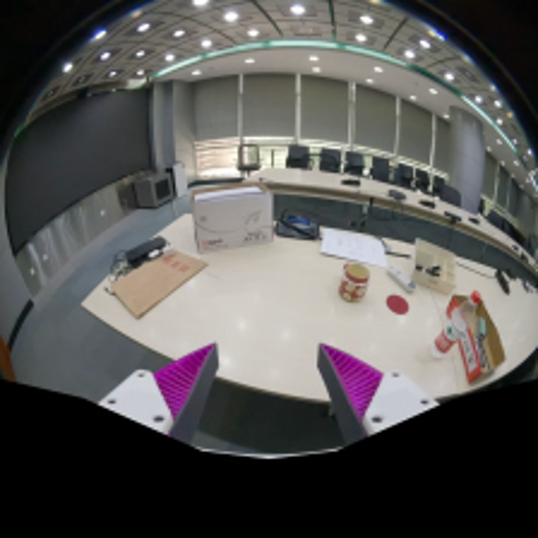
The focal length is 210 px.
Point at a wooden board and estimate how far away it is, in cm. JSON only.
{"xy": [159, 282], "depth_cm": 66.8}
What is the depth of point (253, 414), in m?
0.981
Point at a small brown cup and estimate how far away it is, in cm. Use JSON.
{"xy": [356, 282], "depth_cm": 56.9}
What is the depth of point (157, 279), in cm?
67.9
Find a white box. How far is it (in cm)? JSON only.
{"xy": [234, 219], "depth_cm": 78.6}
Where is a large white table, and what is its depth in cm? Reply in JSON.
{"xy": [253, 301], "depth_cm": 61.8}
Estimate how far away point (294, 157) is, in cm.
413.5
